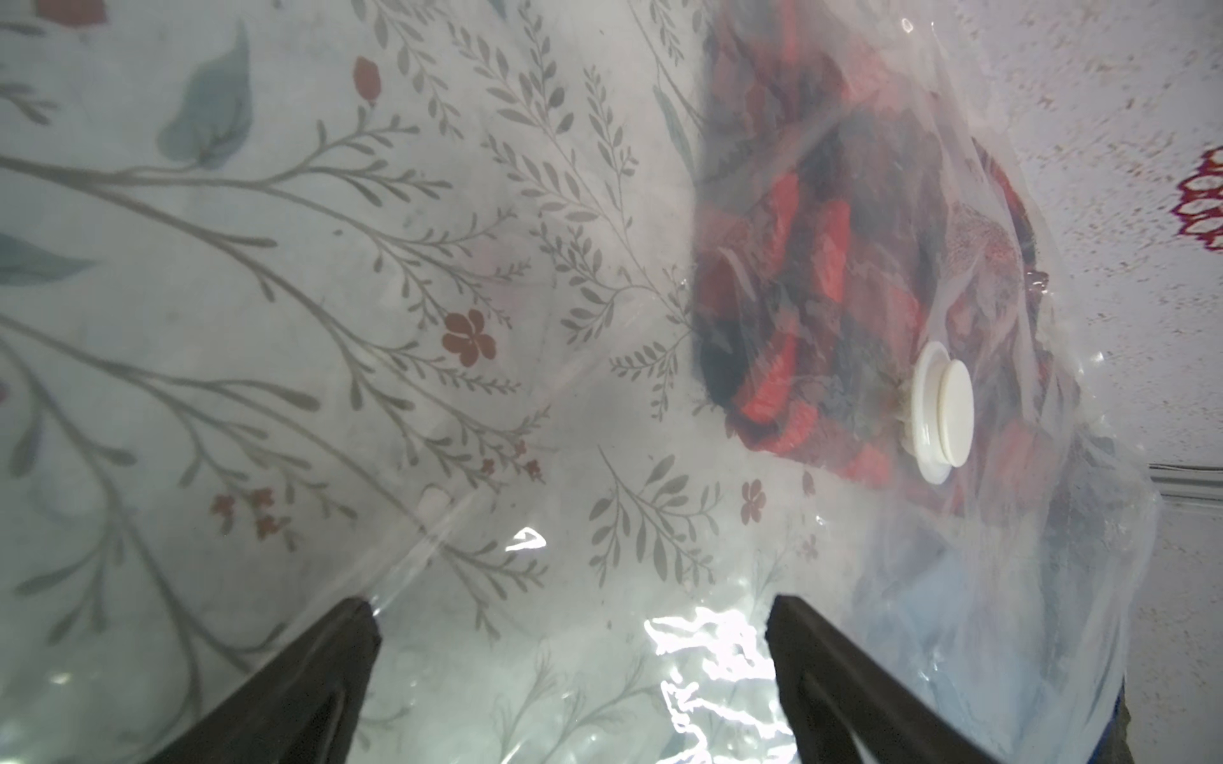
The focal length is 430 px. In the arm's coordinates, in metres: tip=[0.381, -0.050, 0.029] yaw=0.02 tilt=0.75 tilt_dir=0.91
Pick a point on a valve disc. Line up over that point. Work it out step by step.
Valve disc: at (943, 409)
Spot straight below the gripper: (535, 582)
Gap right in the picture ≈ 0.149 m
Gap up in the picture ≈ 0.044 m
Picture right, in the arm's axes = (cos(yaw), sin(yaw)) = (cos(0.02), sin(0.02)) = (1.000, 0.020)
Picture up, in the arm's axes = (-sin(yaw), cos(yaw)) = (-0.020, 1.000)
Move = gap right * picture right + gap up * picture up = 0.149 * (1.000, 0.020) + 0.044 * (-0.020, 1.000) = (0.148, 0.047) m
Target = tip + move = (0.381, -0.050) + (0.148, 0.047) = (0.529, -0.003) m
Distance to move = sqrt(0.148^2 + 0.047^2) = 0.155 m
Lined up to begin with (within 0.02 m)? 0.155 >= 0.02, so no
